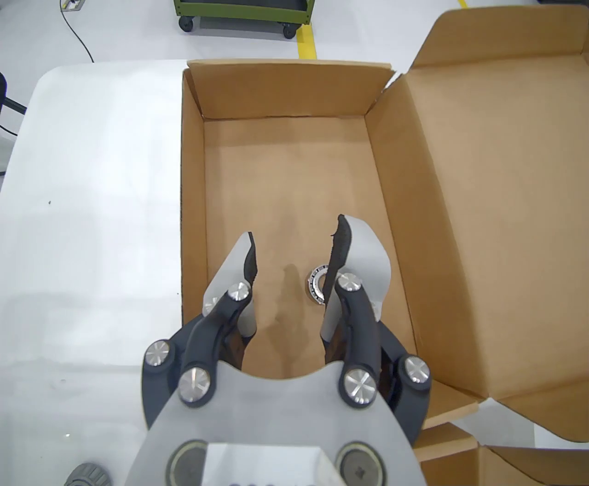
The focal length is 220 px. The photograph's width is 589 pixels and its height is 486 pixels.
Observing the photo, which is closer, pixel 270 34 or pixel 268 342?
pixel 268 342

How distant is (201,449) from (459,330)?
7.82 inches

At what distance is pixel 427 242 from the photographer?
0.194 m

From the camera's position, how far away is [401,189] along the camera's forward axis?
221 millimetres

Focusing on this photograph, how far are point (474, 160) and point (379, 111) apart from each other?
113 millimetres

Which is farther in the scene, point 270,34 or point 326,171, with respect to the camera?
point 270,34

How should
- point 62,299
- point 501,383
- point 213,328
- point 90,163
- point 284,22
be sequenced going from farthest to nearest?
point 284,22
point 90,163
point 62,299
point 501,383
point 213,328

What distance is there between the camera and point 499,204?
6.69 inches

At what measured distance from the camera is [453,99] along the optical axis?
0.643ft

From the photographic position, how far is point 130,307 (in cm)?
20.0

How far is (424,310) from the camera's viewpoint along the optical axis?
0.196 metres

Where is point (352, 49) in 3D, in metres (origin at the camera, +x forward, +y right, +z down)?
(1.094, 0.335, -0.960)

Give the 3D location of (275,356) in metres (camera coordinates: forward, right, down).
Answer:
(0.195, -0.012, 0.111)

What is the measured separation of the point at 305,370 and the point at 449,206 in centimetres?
18.9

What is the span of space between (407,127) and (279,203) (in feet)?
0.487

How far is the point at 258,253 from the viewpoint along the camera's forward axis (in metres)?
0.218

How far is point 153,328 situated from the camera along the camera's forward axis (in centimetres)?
19.7

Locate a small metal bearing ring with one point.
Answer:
[315, 280]
